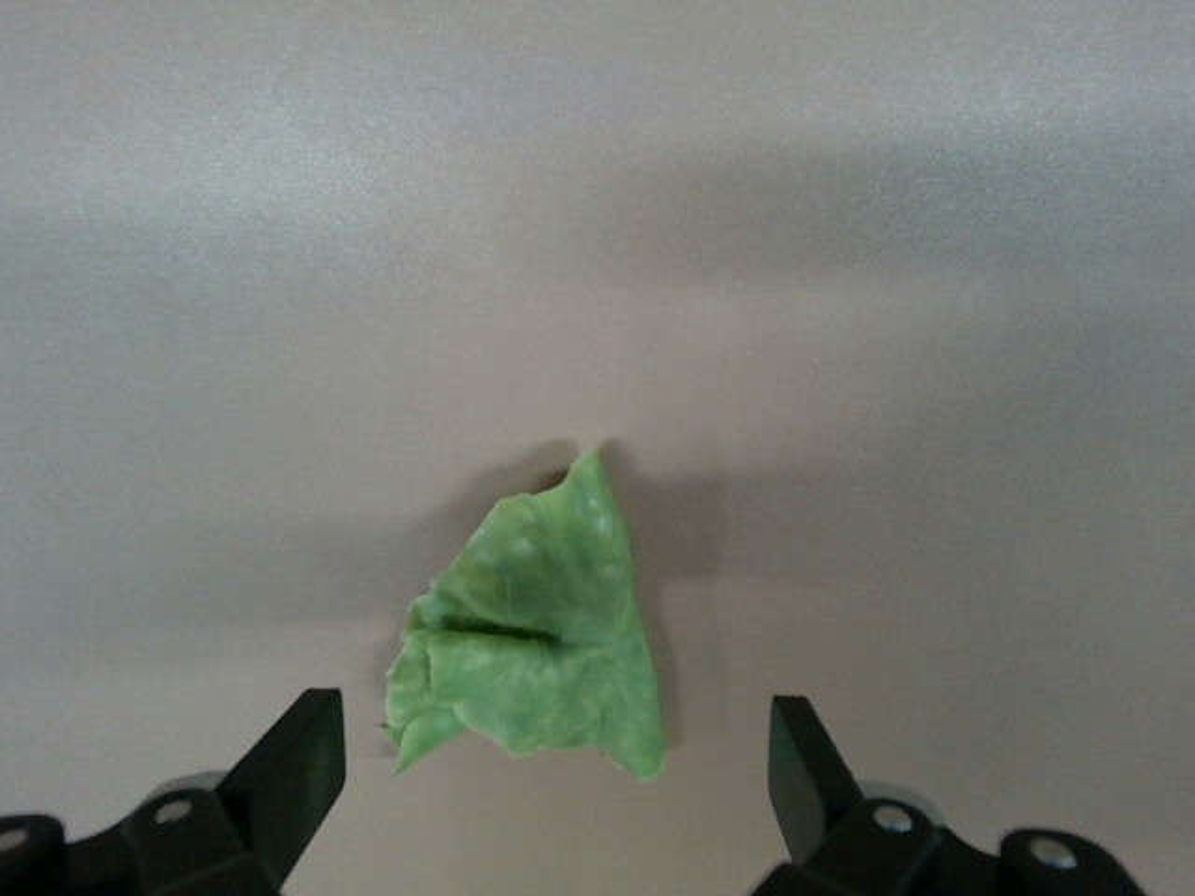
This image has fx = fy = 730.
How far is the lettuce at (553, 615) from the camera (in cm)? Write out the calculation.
Physical span: about 7.6 cm
Edge pixels: (407, 615), (641, 615)
Span in pixels = 641 - 407 = 234 px
Depth = focal length * physical span / span in pixels = 730 * 7.6 / 234 = 23.7 cm
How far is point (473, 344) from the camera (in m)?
0.21
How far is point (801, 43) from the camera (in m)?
0.18
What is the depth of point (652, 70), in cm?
18.5
